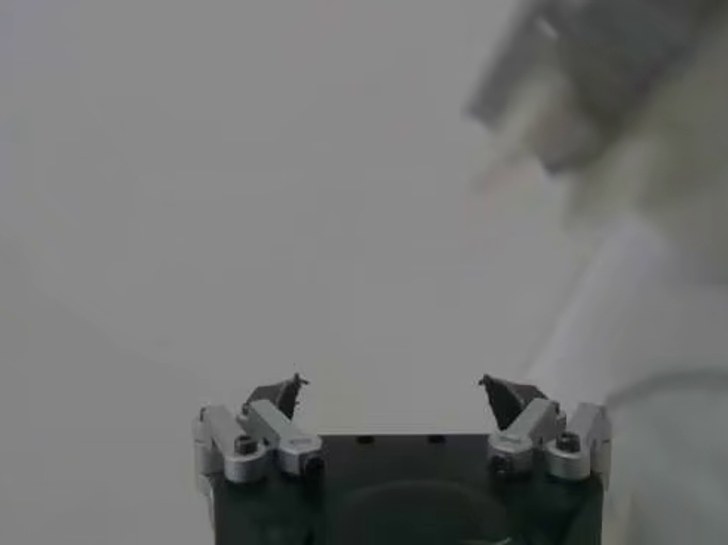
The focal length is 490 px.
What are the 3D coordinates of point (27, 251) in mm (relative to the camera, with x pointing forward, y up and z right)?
(537, 24, -373)

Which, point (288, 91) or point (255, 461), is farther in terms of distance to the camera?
point (288, 91)

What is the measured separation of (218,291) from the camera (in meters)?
0.559

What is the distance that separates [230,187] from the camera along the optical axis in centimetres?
55.8

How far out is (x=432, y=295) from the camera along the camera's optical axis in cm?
58.0

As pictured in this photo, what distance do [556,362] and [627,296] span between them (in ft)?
0.363

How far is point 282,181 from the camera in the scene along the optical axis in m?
0.564

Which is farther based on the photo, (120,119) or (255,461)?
(120,119)

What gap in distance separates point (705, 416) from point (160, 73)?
0.588 m

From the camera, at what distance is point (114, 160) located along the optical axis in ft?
1.789

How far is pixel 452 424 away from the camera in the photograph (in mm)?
583

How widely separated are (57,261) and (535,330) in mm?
546

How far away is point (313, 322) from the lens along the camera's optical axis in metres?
0.569

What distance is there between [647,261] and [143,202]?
1.668 feet

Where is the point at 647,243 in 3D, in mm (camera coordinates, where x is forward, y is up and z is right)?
(405, 24, 237)

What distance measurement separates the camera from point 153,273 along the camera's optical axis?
552mm

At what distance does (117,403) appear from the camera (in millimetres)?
549

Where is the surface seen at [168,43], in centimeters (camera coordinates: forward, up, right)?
(54.9, 25.8, -22.1)

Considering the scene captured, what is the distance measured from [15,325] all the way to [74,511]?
22.0cm

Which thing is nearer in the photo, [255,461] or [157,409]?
[255,461]

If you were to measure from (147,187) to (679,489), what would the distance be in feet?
1.798
